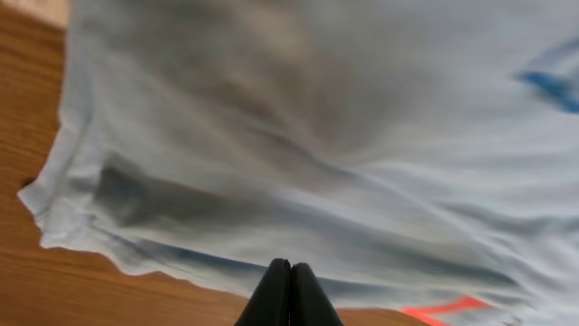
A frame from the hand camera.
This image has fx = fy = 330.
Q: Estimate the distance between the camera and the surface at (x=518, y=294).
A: 18.1 centimeters
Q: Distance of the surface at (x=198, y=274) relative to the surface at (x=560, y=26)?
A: 20.8 centimeters
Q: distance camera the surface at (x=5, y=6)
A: 11.9 centimeters
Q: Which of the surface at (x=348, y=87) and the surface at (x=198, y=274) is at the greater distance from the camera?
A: The surface at (x=198, y=274)
